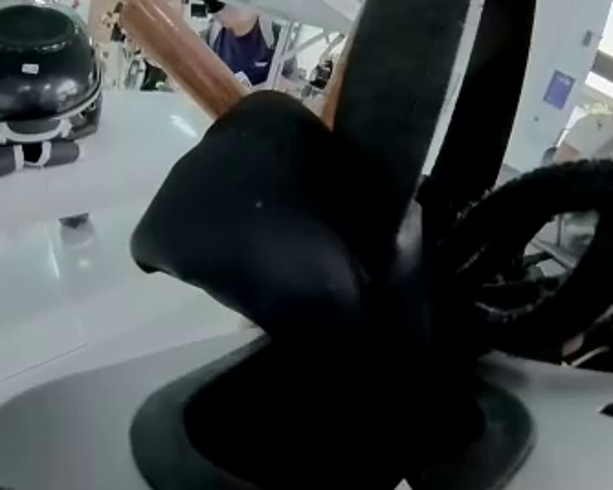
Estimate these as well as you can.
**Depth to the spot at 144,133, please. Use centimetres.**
Around 56.2 centimetres.

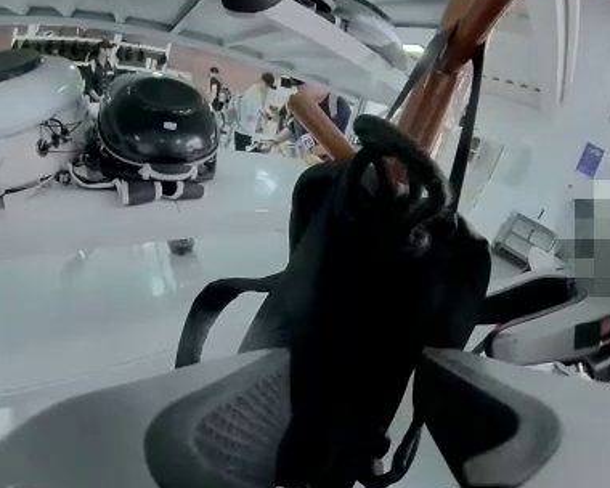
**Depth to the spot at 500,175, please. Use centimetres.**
Around 303.8 centimetres.

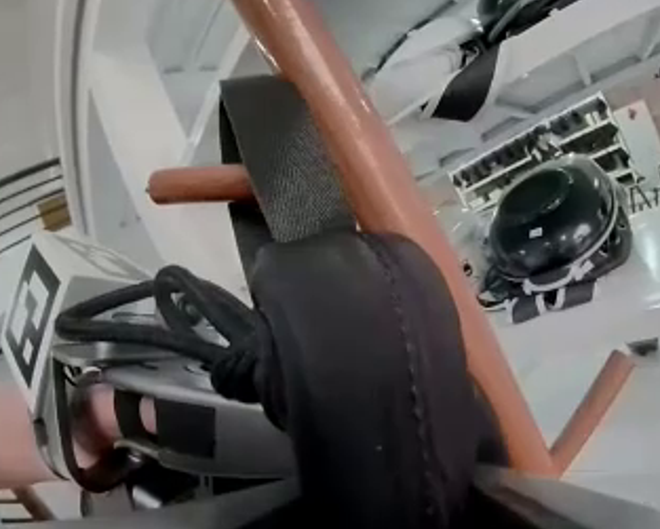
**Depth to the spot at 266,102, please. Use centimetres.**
Around 13.5 centimetres.

